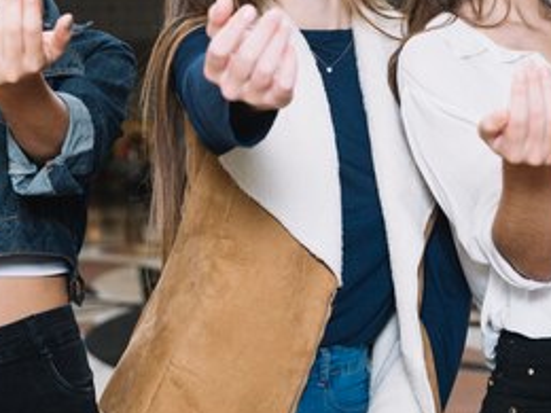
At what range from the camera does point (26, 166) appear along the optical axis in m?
1.28

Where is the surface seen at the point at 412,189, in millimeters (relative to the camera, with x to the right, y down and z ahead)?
(174, -22, 1339)

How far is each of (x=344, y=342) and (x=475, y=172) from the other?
285 millimetres

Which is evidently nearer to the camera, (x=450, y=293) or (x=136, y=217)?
(x=450, y=293)

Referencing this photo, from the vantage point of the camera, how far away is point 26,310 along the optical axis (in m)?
1.36

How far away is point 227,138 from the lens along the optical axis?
1.15 m

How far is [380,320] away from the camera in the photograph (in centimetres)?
140

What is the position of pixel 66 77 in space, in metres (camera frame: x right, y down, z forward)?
(-0.27, -0.17, 1.38)

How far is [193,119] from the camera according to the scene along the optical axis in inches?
46.3

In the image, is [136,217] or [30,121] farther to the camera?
[136,217]

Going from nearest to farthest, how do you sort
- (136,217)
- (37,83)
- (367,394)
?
1. (37,83)
2. (367,394)
3. (136,217)

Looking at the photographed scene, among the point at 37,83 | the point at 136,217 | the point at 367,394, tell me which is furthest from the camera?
the point at 136,217

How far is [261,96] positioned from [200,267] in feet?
1.17

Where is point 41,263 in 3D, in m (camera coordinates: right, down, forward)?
(-0.30, 0.07, 1.38)

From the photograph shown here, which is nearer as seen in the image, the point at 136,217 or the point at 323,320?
the point at 323,320

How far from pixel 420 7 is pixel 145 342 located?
58 centimetres

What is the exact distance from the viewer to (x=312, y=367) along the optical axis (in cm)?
135

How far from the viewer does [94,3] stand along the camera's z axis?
23.8 metres

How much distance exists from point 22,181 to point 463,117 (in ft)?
1.77

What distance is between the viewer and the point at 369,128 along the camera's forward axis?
1.36 m

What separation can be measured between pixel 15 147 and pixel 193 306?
0.29 meters

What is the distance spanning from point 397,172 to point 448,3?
0.25 meters

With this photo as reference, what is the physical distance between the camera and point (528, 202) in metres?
1.13
